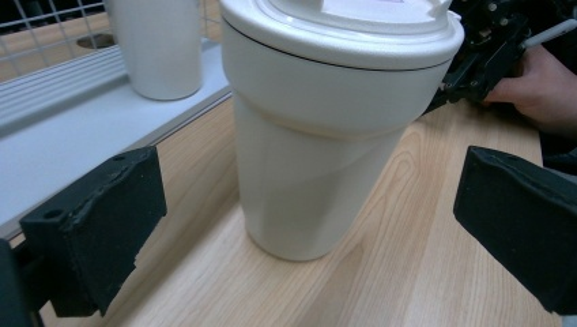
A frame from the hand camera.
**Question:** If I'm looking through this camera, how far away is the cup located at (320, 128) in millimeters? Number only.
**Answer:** 105

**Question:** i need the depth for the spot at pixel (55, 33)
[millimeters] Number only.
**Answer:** 374

